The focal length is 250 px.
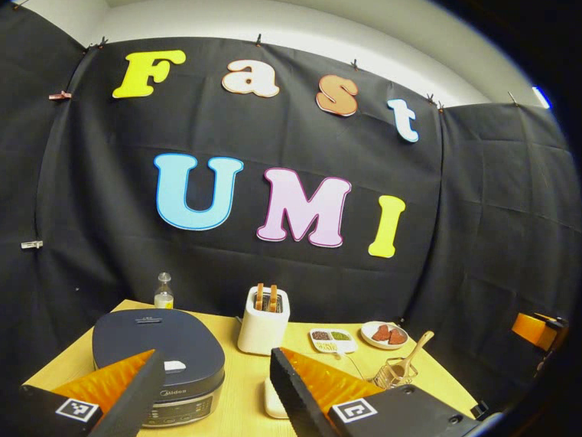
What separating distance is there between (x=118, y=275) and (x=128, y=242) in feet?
0.53

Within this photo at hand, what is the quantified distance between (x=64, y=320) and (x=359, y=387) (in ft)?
3.72

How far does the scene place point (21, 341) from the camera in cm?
35.6

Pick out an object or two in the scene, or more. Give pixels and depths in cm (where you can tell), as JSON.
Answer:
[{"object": "pale dish", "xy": [271, 402], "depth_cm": 37.1}, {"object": "toaster", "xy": [263, 319], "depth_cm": 57.9}, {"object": "tray", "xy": [333, 338], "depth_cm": 73.8}, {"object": "cooker", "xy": [186, 345]}, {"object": "small bottle", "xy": [163, 292], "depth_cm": 63.1}, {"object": "wire holder", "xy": [395, 373]}]

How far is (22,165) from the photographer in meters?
0.45

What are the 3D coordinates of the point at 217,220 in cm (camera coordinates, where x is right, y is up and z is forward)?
(-25.6, -0.8, 83.0)

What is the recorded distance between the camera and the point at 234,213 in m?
0.85

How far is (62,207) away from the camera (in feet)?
2.09

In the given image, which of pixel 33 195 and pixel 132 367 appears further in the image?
pixel 33 195

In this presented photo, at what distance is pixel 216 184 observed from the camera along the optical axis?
0.83 m

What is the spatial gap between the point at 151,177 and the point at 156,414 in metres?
0.83

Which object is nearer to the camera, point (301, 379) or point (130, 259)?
point (301, 379)

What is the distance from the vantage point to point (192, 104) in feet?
2.61

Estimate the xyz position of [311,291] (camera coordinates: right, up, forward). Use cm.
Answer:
(9.2, -31.3, 91.4)

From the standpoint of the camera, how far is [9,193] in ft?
1.31

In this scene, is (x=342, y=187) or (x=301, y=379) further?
(x=342, y=187)

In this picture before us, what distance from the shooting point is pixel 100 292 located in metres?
0.70

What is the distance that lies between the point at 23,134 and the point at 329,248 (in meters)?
1.29
